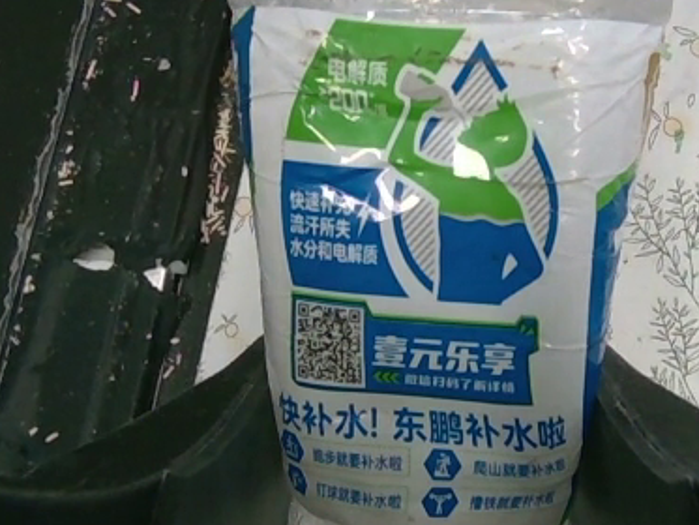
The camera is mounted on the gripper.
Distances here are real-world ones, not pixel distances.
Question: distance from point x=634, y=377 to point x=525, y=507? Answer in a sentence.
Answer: A straight line from point x=634, y=377 to point x=525, y=507 would be 0.025 m long.

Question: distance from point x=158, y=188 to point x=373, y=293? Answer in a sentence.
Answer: A straight line from point x=158, y=188 to point x=373, y=293 would be 0.258 m long.

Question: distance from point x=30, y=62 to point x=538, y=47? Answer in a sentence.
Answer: A straight line from point x=30, y=62 to point x=538, y=47 would be 0.322 m long.

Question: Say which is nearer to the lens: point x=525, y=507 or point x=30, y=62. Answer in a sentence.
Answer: Between point x=525, y=507 and point x=30, y=62, the one more in the foreground is point x=525, y=507.

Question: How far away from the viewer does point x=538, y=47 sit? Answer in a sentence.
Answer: Point x=538, y=47 is at a depth of 0.082 m.

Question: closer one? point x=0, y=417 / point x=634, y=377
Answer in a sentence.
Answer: Of point x=0, y=417 and point x=634, y=377, the lower depth value goes to point x=634, y=377.

